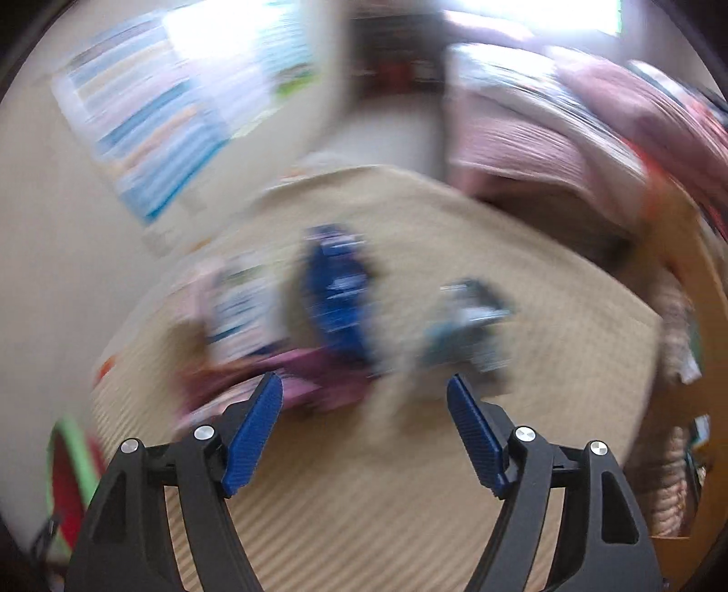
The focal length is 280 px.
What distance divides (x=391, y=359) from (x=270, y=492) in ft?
0.458

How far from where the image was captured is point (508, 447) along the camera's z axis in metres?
0.067

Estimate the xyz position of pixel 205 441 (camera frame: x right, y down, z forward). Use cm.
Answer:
(-4.7, 4.0, 6.6)

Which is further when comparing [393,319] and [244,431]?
[393,319]

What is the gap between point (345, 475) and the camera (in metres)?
0.168

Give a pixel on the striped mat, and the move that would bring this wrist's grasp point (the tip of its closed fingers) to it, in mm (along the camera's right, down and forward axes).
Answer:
(365, 502), offset (-1, 95, 26)

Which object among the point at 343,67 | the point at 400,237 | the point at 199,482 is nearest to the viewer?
the point at 199,482

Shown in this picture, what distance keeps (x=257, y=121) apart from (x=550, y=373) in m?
1.155

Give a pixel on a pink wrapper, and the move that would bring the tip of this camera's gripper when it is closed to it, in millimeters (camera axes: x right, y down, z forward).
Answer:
[319, 379], offset (-31, 12, 53)

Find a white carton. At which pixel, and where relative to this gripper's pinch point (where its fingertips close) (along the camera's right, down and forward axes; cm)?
(242, 310), offset (-9.9, -3.4, 8.0)

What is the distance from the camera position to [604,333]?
176 mm

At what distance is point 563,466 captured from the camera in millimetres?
56

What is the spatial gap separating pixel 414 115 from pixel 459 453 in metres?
1.855

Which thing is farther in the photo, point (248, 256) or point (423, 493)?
point (248, 256)

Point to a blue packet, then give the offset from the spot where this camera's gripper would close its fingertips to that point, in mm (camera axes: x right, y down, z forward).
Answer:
(340, 292), offset (-18, -47, 64)

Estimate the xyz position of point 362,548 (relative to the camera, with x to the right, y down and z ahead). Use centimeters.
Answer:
(-0.1, 16.2, 13.7)

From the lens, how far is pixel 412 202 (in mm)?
294

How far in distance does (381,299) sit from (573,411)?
184 millimetres

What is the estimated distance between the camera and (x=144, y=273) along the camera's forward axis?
0.561 metres

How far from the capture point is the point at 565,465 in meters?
0.056

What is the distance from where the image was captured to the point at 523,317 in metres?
0.203
